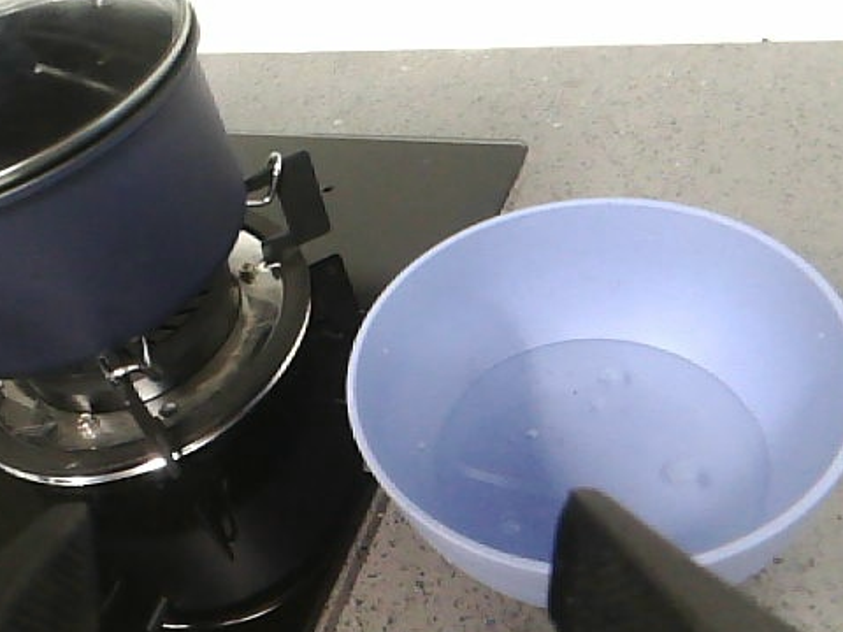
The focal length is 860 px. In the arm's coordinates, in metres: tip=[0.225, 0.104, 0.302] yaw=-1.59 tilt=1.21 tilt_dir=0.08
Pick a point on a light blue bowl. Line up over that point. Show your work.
Light blue bowl: pixel (638, 350)
Spot straight below the gripper: below the picture
Error right in the picture ≈ 0.079 m
Error up in the picture ≈ 0.166 m
Picture right, in the arm's axes = (cos(yaw), sin(yaw)) = (cos(-1.59), sin(-1.59)) = (-0.019, -1.000)
Picture up, in the arm's axes = (-sin(yaw), cos(yaw)) = (1.000, -0.019)
Move = error right · picture right + error up · picture up = 0.079 · (-0.019, -1.000) + 0.166 · (1.000, -0.019) = (0.164, -0.082) m
Target = tip + move = (0.225, 0.104) + (0.164, -0.082) = (0.389, 0.022) m
Length of the move = √(0.164² + (-0.082)²) = 0.183 m
Already lined up (within 0.02 m)? 0.183 ≥ 0.02, so no
